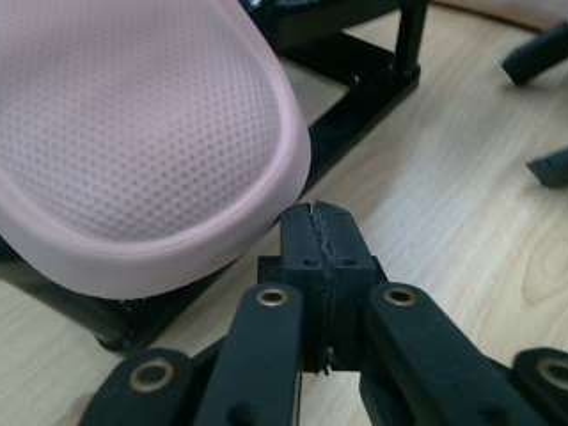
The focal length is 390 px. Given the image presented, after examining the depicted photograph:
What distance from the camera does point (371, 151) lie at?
25.0cm

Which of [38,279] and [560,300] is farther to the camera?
[560,300]

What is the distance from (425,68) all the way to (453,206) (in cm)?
12.5

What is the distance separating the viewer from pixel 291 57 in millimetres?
306

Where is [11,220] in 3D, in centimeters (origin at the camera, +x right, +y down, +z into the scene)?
(-6.3, 0.2, 8.7)

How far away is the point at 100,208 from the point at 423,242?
172 millimetres

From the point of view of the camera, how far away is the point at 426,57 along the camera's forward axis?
11.68 inches

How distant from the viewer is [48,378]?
18.9 cm

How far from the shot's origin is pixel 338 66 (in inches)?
11.21

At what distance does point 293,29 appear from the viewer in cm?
16.3

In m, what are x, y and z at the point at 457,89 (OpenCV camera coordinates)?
(0.122, -0.087, 0.275)

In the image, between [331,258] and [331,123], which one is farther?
[331,123]

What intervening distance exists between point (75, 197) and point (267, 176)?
0.05m

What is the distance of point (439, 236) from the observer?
212 millimetres

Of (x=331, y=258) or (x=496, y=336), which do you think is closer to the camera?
(x=331, y=258)

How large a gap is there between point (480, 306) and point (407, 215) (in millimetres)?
60

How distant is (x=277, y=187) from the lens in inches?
4.29

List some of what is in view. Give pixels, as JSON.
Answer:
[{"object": "rack", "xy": [98, 134]}]
